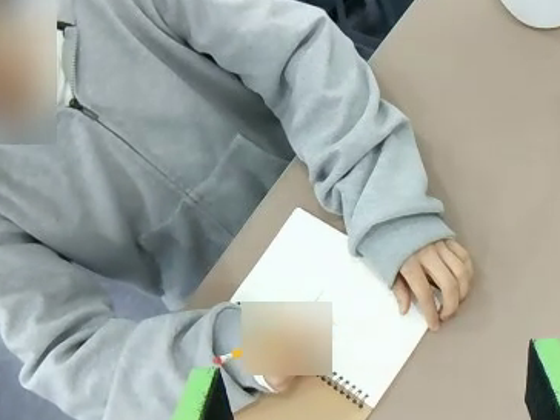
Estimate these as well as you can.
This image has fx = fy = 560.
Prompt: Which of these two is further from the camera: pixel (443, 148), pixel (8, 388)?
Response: Pixel (8, 388)

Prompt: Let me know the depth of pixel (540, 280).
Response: 20.8 inches

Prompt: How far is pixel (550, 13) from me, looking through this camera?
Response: 23.8 inches

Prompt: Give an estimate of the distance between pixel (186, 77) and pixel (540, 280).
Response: 17.6 inches

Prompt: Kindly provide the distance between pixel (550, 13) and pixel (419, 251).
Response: 13.9 inches

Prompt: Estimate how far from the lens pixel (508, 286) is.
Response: 21.2 inches

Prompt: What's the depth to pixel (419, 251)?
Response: 21.3 inches

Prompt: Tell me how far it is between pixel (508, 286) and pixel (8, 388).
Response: 74.1 inches

